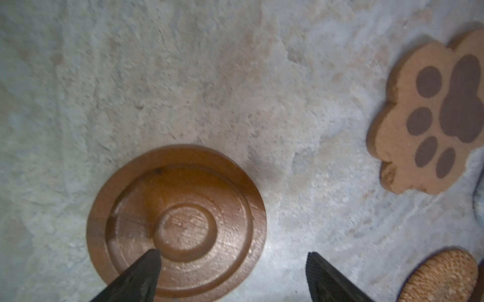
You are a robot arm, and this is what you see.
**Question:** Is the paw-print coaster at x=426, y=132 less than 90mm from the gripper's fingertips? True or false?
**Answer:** False.

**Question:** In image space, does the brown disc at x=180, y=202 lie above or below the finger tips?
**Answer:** In the image, the brown disc at x=180, y=202 is above the finger tips.

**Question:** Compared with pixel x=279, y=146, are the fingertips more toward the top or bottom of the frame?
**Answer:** The fingertips are closer to the bottom edge than pixel x=279, y=146.

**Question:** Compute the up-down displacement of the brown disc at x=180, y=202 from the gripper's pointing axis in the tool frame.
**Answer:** The brown disc at x=180, y=202 is 14mm up.

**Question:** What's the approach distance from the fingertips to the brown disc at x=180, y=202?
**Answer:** Estimated 23mm.

